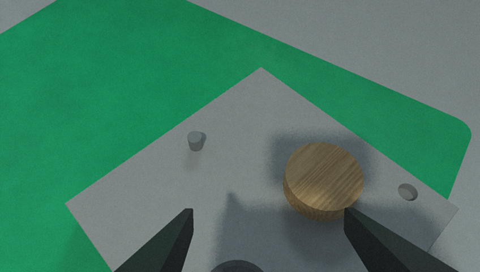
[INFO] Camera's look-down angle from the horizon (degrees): 55
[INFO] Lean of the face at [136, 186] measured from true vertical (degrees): 90
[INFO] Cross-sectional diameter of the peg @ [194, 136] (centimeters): 1
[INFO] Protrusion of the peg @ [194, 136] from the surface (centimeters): 1
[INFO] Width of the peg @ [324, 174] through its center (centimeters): 5
